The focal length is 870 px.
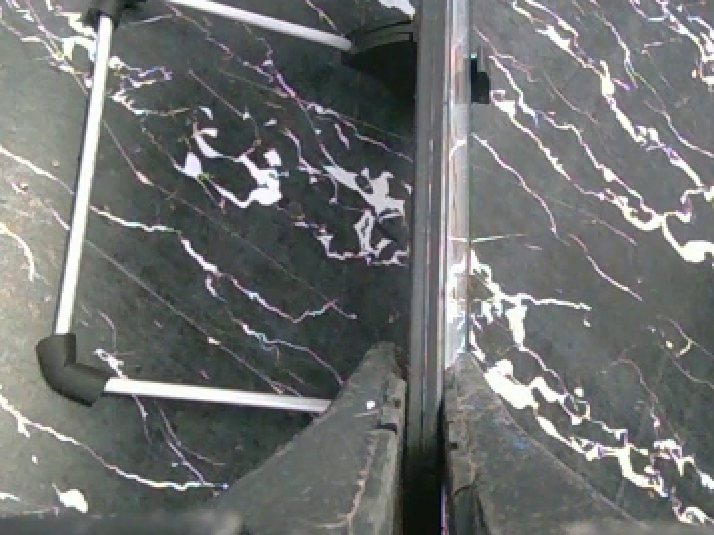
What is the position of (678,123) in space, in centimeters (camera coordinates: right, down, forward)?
(18.9, -8.5, 49.3)

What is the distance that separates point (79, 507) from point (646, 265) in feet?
0.985

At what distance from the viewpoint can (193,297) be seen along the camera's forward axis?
1.023 feet

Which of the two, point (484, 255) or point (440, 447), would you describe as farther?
point (484, 255)

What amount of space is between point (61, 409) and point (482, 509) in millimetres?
228

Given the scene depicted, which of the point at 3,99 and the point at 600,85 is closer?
the point at 3,99

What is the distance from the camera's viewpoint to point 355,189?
0.360 m

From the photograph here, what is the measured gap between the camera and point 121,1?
1.078 feet

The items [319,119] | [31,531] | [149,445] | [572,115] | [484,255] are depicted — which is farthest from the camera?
[572,115]

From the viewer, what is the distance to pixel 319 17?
0.378 metres

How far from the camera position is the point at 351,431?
10.0 cm

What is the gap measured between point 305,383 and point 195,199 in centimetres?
7.9

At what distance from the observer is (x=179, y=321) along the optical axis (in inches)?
12.09

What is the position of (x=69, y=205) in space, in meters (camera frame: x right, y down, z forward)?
(-0.095, -0.021, 0.299)

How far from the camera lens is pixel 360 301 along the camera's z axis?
34.6cm

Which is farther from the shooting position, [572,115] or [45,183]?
[572,115]

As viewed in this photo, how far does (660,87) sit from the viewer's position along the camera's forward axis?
49.5 centimetres

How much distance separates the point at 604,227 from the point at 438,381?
332 millimetres

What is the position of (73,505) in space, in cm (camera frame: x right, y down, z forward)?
(-8.6, 7.3, 27.3)

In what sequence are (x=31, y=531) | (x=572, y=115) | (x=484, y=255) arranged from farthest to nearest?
(x=572, y=115) → (x=484, y=255) → (x=31, y=531)

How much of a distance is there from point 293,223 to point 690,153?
0.888 feet

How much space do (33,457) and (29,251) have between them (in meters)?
0.066

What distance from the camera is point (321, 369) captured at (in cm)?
32.9
